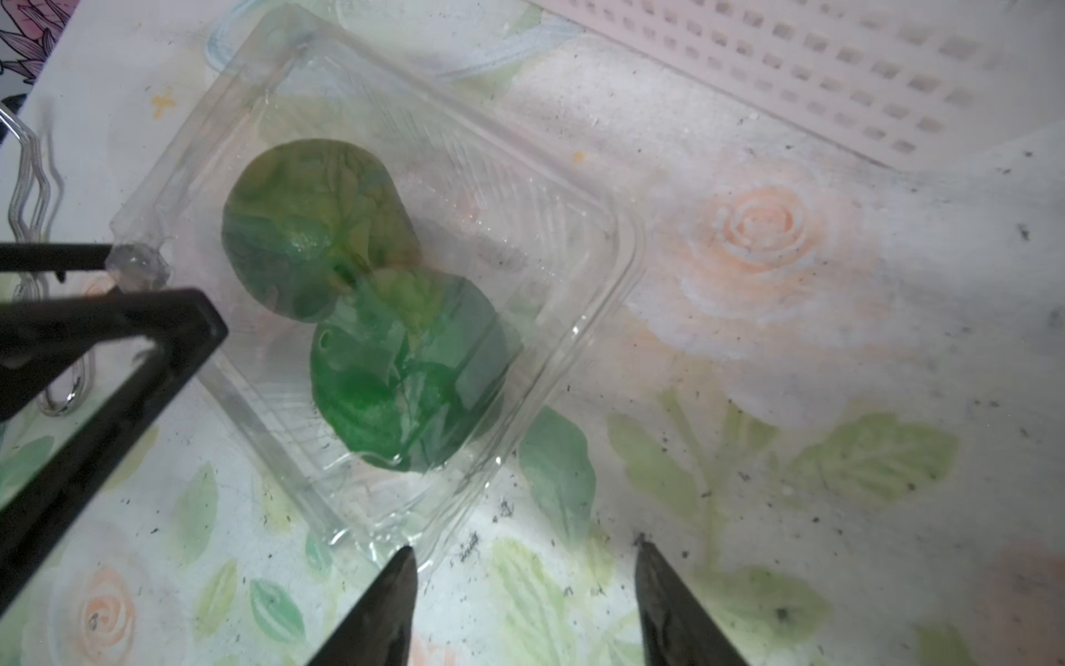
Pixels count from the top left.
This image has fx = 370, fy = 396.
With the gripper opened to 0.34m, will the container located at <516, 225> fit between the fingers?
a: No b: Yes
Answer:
b
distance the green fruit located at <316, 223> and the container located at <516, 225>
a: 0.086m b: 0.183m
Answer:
a
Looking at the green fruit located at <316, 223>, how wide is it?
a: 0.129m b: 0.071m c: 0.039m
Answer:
b
